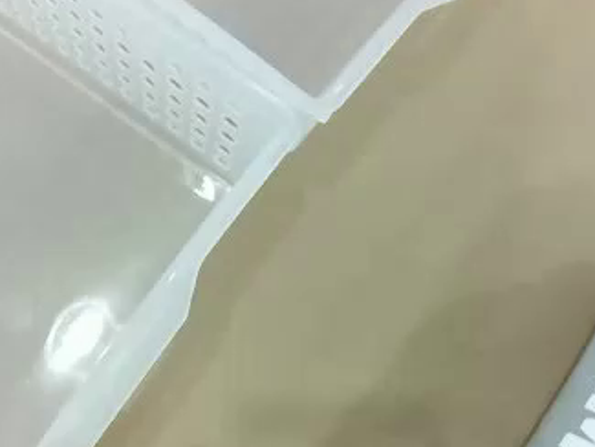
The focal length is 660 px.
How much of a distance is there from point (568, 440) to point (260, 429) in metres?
0.125

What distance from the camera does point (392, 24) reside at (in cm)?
21.5

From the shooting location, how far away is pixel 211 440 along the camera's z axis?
0.246m

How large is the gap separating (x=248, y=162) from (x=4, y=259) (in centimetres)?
10.6

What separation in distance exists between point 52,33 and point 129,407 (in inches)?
6.12

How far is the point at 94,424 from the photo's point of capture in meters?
0.174

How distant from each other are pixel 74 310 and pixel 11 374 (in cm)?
3.6

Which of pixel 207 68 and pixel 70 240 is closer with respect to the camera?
pixel 207 68

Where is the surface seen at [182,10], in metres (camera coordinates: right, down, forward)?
(-0.037, -0.070, 0.207)

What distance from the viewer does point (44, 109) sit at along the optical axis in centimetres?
26.6

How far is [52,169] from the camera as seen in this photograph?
0.855 feet

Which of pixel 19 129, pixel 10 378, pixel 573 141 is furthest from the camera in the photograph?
pixel 573 141

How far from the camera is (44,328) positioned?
0.245 meters

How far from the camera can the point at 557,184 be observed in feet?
0.963

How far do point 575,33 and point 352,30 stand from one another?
0.122 m

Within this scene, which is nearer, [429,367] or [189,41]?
[189,41]

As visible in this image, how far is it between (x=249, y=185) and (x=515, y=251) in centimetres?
14.2

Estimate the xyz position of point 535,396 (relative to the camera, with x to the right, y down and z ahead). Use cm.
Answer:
(10.3, 7.4, 26.9)

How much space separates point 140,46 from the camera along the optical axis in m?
0.221

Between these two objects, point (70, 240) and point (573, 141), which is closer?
point (70, 240)

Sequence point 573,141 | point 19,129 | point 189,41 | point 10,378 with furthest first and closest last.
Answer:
point 573,141
point 19,129
point 10,378
point 189,41

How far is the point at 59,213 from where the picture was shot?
257 mm

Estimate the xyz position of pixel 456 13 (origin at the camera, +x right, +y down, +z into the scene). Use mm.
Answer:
(77, -103, 308)
